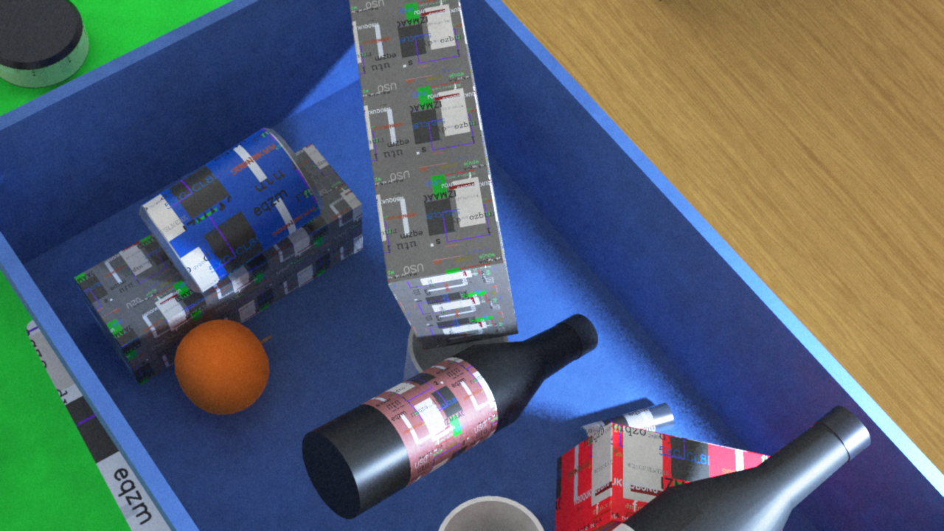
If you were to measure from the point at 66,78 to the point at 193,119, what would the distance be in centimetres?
16.1

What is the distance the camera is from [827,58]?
2018mm

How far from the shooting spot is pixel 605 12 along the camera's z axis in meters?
2.015

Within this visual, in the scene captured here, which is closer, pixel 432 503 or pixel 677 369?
pixel 432 503

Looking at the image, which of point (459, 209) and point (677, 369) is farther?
point (677, 369)

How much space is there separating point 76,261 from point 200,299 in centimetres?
14.9

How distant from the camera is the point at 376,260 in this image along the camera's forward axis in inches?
36.55

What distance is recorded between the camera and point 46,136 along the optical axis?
79.3 centimetres

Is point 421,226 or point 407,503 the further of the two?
point 407,503

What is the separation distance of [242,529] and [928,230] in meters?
1.425

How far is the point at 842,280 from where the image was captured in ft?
5.952

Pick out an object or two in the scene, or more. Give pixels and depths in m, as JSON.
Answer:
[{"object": "box", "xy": [431, 171], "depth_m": 0.682}]

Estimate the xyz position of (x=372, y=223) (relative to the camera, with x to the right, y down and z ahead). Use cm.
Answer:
(-8.3, -3.5, 94.4)

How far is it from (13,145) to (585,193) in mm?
418

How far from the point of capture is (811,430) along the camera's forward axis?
2.239ft

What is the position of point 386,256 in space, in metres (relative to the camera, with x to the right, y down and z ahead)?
(-0.050, -0.005, 0.668)

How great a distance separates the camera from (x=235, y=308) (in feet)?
2.834

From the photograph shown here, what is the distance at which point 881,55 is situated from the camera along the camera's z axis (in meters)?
2.033
